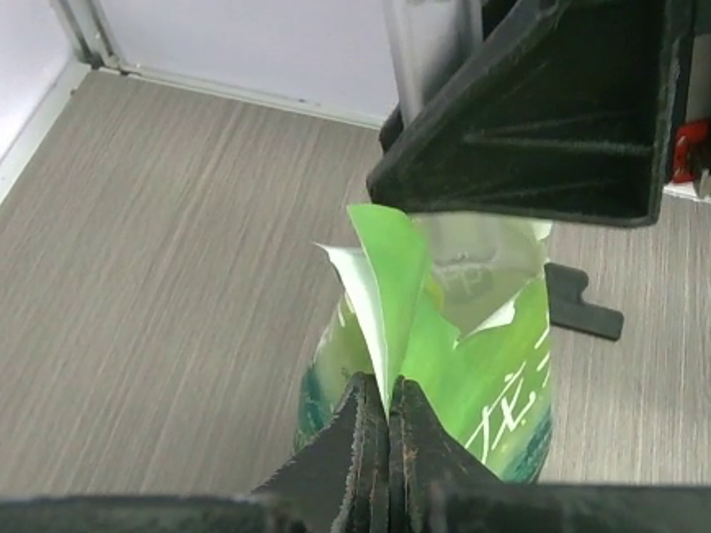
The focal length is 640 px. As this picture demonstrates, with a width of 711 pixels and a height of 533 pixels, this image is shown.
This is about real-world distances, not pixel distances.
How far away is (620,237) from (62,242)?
1.463 feet

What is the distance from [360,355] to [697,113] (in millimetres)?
104

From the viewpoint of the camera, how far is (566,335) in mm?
471

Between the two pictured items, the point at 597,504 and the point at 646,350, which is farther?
the point at 646,350

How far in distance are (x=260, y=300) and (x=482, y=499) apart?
0.46 metres

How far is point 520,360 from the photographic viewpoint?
10.00 inches

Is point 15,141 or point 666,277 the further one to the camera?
point 15,141

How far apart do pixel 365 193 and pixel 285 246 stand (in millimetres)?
82

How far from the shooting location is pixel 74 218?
53.0cm

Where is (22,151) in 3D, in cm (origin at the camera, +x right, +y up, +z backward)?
(-28.3, 9.7, -57.1)

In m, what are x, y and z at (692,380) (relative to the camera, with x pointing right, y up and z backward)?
(0.248, -0.083, -0.450)

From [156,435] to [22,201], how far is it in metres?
0.24

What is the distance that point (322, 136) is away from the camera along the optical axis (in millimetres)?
574

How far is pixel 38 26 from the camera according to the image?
1.961ft

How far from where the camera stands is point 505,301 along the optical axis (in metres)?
0.24

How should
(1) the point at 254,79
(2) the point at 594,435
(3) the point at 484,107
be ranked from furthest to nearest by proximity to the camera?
(1) the point at 254,79
(2) the point at 594,435
(3) the point at 484,107

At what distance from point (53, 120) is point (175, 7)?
146 mm

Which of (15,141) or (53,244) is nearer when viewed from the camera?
(53,244)

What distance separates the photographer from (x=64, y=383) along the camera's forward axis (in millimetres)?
457

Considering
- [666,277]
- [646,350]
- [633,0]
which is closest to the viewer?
[633,0]

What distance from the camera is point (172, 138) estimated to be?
57.4 centimetres

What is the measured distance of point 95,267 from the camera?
1.661 ft

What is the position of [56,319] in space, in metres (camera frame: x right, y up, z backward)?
(-0.219, -0.040, -0.484)
